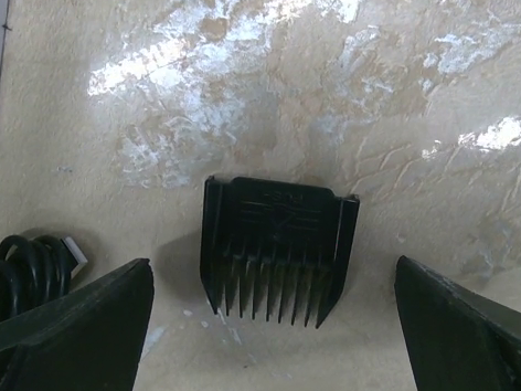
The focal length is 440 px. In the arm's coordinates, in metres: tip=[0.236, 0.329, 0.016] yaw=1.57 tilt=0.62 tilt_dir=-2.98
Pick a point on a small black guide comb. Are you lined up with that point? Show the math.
Small black guide comb: pixel (278, 250)
Where the gripper would land if lowered straight down: (274, 270)
Offset right in the image: about 0.001 m
Offset up in the image: about 0.008 m
Image right, in the arm's axes = (cos(yaw), sin(yaw)) = (cos(1.57), sin(1.57)) = (0.001, 1.000)
Image up, in the arm's axes = (-sin(yaw), cos(yaw)) = (-1.000, 0.001)
Move = offset right * image right + offset up * image up = 0.001 * (0.001, 1.000) + 0.008 * (-1.000, 0.001) = (-0.008, 0.001) m
New position = tip + move = (0.236, 0.329) + (-0.008, 0.001) = (0.228, 0.330) m
Distance to move = sqrt((-0.008)^2 + 0.001^2) = 0.008 m
Lined up (within 0.02 m)? 0.008 < 0.02, so yes
